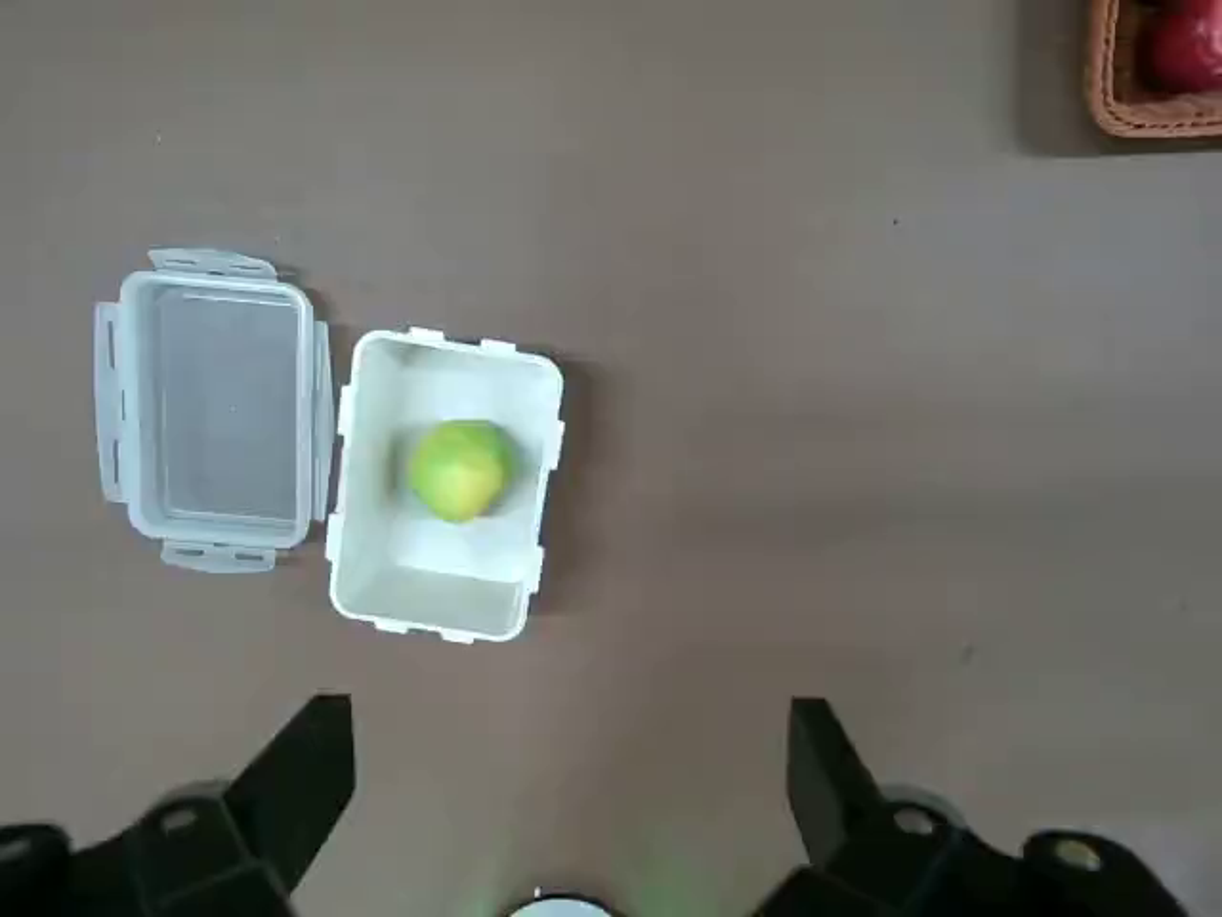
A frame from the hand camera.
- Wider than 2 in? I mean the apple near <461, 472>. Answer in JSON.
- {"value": true}
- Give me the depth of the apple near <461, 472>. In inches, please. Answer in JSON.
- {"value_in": 22.7}
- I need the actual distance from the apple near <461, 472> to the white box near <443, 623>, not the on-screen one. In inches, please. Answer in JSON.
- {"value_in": 4.6}
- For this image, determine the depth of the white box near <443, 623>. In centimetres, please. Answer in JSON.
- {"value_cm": 57.0}
